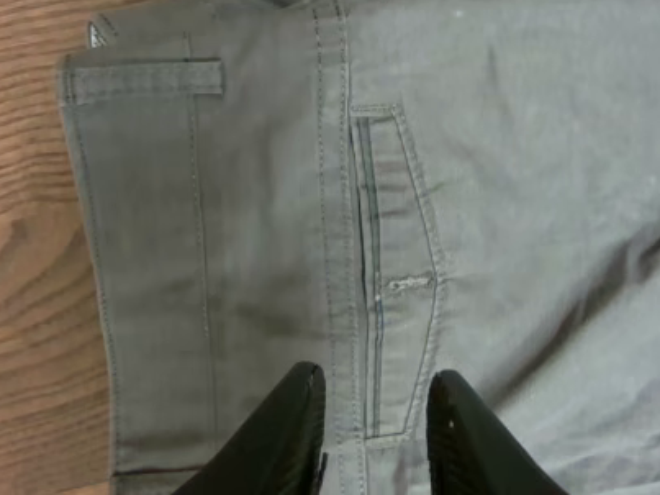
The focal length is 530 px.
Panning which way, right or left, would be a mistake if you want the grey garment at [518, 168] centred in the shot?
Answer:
Left
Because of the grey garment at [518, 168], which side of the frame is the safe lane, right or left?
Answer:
Left
